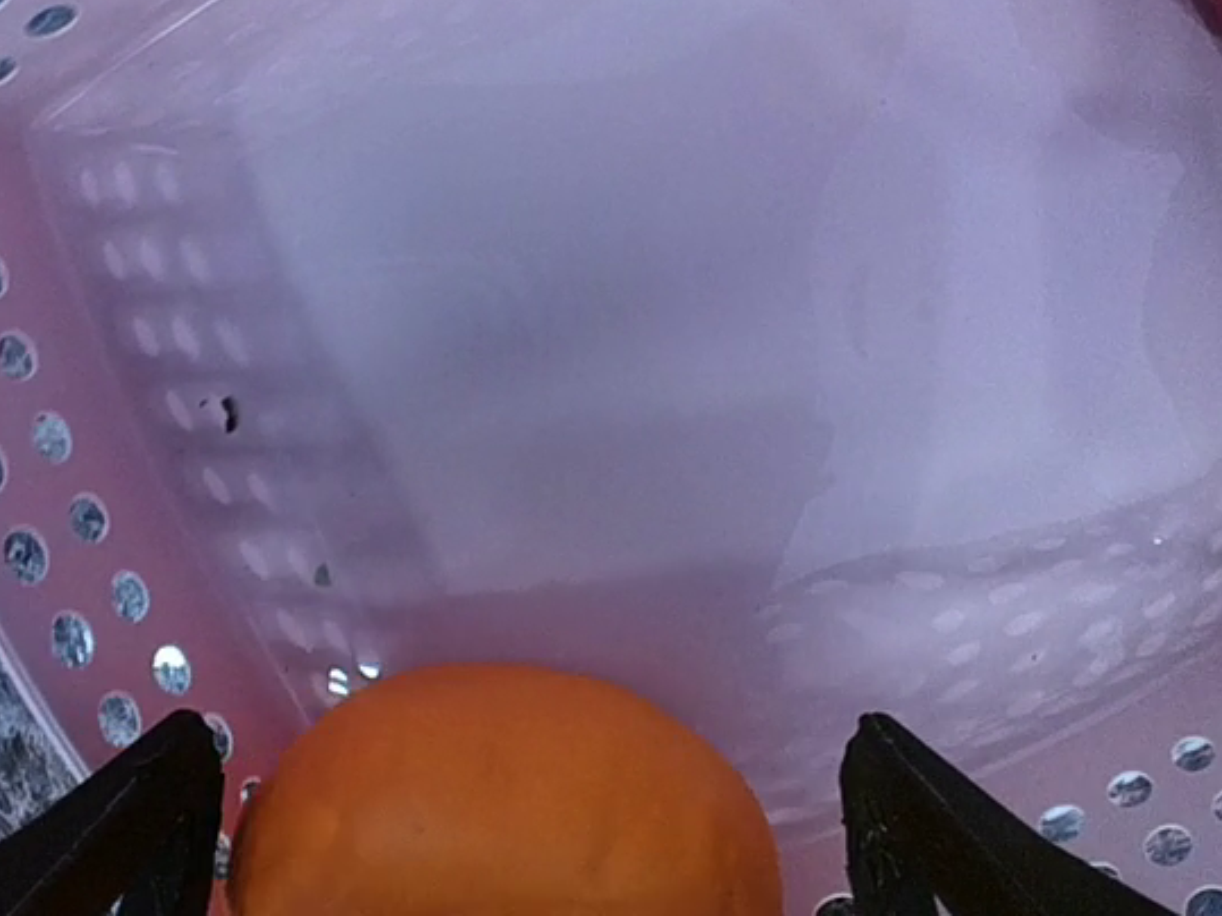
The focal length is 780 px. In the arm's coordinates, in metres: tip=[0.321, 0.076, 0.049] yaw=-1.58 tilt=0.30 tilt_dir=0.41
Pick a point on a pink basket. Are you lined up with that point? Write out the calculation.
Pink basket: at (683, 264)
Going straight down, the gripper lands at: (533, 768)
Gap right in the image ≈ 0.018 m
Gap up in the image ≈ 0.063 m
Image right, in the arm's axes = (cos(yaw), sin(yaw)) = (cos(-1.58), sin(-1.58)) = (-0.009, -1.000)
Image up, in the arm's axes = (-sin(yaw), cos(yaw)) = (1.000, -0.009)
Move = gap right × image right + gap up × image up = 0.018 × (-0.009, -1.000) + 0.063 × (1.000, -0.009) = (0.063, -0.019) m
Target = tip + move = (0.321, 0.076) + (0.063, -0.019) = (0.384, 0.057) m
Distance to move = √(0.063² + (-0.019)²) = 0.066 m
Lined up (within 0.02 m)? 0.066 ≥ 0.02, so no
